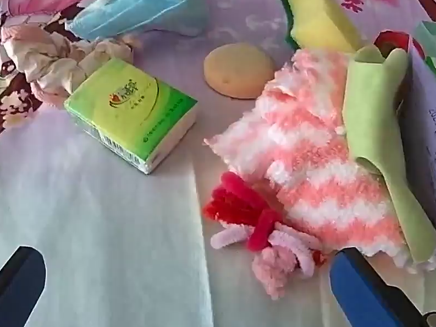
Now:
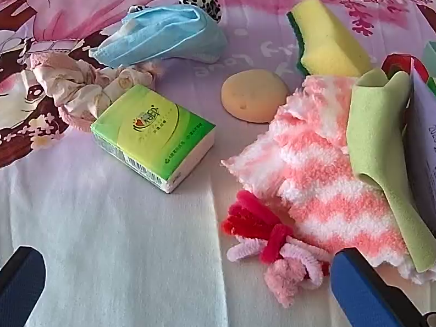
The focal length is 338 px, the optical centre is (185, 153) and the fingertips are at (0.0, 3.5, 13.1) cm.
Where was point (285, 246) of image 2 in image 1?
[273, 233]
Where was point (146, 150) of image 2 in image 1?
[123, 127]
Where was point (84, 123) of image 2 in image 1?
[58, 99]
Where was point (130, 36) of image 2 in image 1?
[108, 7]
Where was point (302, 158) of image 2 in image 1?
[293, 138]
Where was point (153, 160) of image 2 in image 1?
[130, 139]
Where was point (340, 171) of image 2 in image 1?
[333, 153]
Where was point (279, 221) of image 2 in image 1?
[266, 206]
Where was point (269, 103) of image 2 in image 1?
[254, 79]
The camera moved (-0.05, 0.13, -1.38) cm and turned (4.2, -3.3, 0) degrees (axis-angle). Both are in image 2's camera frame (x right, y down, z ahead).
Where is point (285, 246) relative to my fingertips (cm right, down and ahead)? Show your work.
Match in image 1: (273, 233)
Lens distortion: too large to triangulate
Depth by eye: about 14.7 cm
Right of the camera: about 4.6 cm
Down from the camera: about 4.3 cm
Offset = (right, down, depth) - fingertips = (4.6, 4.3, 14.7) - (0.0, 3.5, 13.1) = (4.6, 0.8, 1.6) cm
Between the fingers? maybe
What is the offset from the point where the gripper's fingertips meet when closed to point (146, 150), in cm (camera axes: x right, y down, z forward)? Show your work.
Match in image 1: (123, 127)
Lens distortion: small
With the camera's turn undone = (123, 127) rotated by (-4.2, 3.3, 0) degrees = (143, 152)
Disparity in x = 143 - 146 = -3 px, too small to triangulate
Depth by eye: about 19.2 cm
Right of the camera = (x - centre x) * depth / focal length = (146 - 185) * 19.2 / 338 = -2.2 cm
Down from the camera = (y - centre y) * depth / focal length = (150 - 153) * 19.2 / 338 = -0.2 cm
Offset = (right, down, depth) - fingertips = (-2.2, -0.2, 19.2) - (0.0, 3.5, 13.1) = (-2.2, -3.7, 6.1) cm
Between the fingers? no
